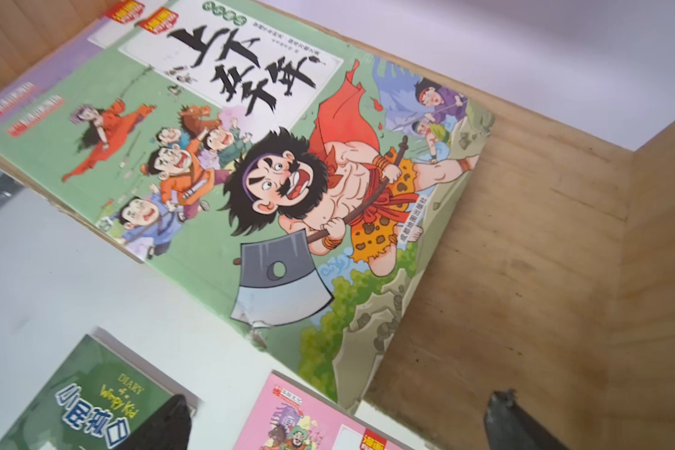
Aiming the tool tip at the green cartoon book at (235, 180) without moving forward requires 5.4 cm left and 3.9 cm up.
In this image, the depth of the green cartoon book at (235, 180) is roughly 16.5 cm.
